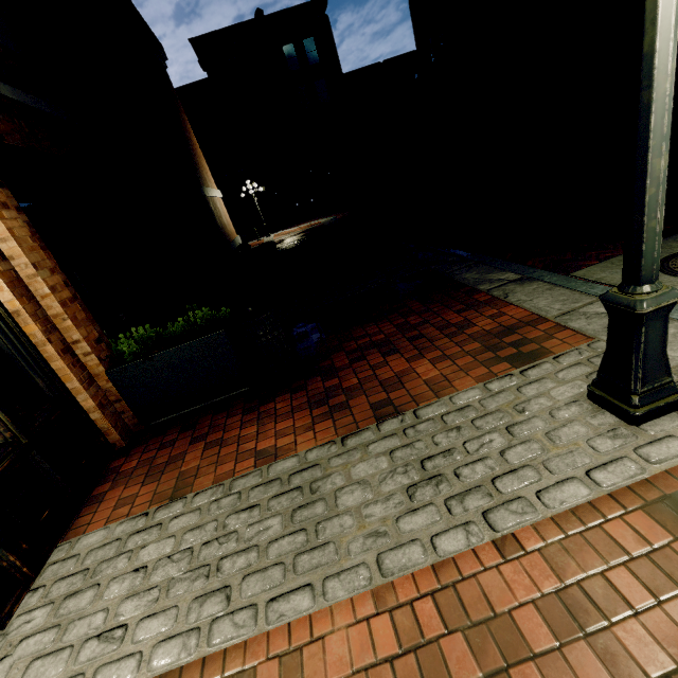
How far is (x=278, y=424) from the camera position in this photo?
3512mm

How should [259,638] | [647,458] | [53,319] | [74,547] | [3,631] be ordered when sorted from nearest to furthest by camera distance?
1. [259,638]
2. [647,458]
3. [3,631]
4. [74,547]
5. [53,319]

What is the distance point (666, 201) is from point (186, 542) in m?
8.94

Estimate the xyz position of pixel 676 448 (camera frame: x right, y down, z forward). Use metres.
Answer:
(2.01, 0.65, 2.02)

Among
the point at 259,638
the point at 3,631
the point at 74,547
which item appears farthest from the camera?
the point at 74,547

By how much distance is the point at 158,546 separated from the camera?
2559mm

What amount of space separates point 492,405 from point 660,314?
1232mm

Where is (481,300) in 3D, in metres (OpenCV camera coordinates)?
(1.95, -0.53, 4.63)

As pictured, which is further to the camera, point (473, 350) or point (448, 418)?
point (473, 350)

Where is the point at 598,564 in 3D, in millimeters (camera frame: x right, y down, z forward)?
(1275, 1108, 1669)

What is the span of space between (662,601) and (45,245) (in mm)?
5930

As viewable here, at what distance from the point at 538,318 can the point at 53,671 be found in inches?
190

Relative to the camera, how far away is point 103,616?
7.19 feet

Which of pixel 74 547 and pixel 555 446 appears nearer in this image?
pixel 555 446

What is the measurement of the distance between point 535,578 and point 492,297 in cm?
361

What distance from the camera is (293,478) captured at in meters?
2.75

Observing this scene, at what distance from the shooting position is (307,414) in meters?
3.51

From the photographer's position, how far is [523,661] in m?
1.45

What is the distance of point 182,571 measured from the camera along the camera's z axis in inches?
90.7

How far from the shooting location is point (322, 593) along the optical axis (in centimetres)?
191

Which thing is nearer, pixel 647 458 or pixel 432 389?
pixel 647 458

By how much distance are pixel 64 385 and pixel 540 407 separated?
15.3 ft

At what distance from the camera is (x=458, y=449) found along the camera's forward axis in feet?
8.21
